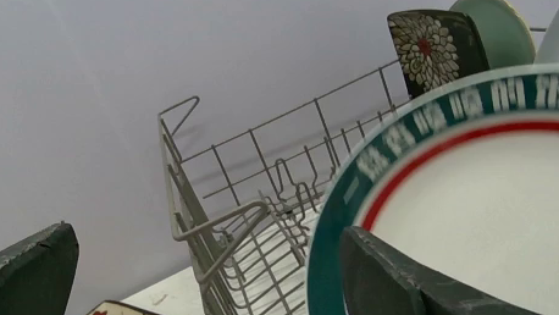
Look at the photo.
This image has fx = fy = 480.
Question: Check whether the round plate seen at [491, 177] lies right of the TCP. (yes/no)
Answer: yes

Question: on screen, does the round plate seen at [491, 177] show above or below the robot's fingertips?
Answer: above

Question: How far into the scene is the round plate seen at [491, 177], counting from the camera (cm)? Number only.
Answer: 23.6

